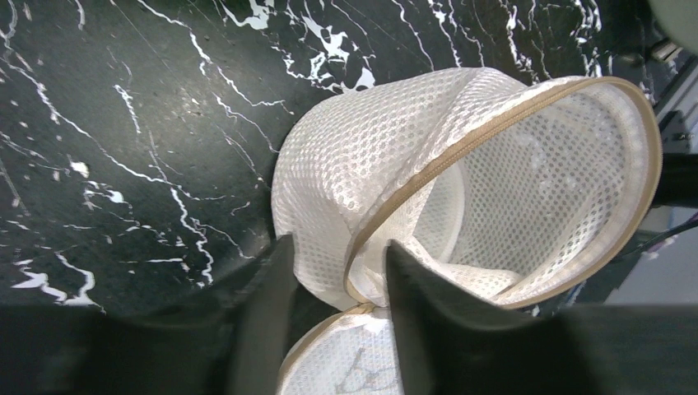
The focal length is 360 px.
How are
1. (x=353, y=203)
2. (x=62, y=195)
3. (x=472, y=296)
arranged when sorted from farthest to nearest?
(x=62, y=195), (x=353, y=203), (x=472, y=296)

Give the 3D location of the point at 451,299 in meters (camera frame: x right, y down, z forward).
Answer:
(0.025, 0.023, 0.082)

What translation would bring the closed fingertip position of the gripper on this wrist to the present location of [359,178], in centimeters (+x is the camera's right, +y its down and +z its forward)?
(0.9, -2.9, 1.1)

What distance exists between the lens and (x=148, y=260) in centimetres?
20.3

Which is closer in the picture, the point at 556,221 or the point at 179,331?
the point at 179,331

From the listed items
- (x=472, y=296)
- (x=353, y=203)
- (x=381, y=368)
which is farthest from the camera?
(x=381, y=368)

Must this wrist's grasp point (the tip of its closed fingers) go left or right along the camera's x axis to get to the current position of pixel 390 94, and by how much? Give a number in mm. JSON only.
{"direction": "right", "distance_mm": 26}

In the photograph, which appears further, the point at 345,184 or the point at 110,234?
the point at 110,234

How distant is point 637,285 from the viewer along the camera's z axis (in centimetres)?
45.0

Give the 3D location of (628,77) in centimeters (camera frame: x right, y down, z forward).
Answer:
(32.5, -14.0, 39.9)

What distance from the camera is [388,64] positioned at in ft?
0.856

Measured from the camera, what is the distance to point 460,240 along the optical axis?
28.0 centimetres

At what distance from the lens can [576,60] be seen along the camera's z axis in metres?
0.355

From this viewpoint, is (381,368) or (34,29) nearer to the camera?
(34,29)

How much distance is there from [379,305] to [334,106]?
121 mm

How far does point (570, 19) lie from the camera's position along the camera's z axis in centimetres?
34.6

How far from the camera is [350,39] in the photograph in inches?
9.68

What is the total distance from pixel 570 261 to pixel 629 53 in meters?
0.335

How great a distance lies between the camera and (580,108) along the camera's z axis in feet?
0.578

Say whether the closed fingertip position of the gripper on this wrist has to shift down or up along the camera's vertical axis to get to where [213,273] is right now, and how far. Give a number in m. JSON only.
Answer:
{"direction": "down", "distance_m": 0.026}

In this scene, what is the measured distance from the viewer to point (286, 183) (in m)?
0.205

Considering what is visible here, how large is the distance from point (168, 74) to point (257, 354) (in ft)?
0.570

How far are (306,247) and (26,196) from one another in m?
0.146

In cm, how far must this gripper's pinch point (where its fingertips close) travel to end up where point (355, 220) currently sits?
1.6

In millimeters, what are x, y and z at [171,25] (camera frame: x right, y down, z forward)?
(-96, -99, 198)

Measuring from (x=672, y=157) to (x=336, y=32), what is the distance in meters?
0.408

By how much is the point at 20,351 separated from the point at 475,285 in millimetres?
202
